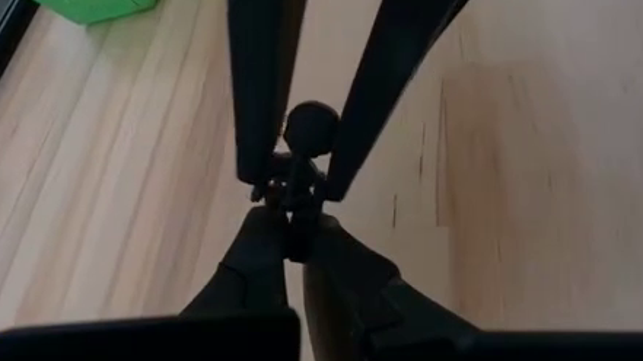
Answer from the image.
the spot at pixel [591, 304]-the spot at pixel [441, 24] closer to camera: The spot at pixel [441, 24]
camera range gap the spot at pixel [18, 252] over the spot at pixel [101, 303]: 0.044 m
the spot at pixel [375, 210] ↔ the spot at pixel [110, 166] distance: 0.172 m
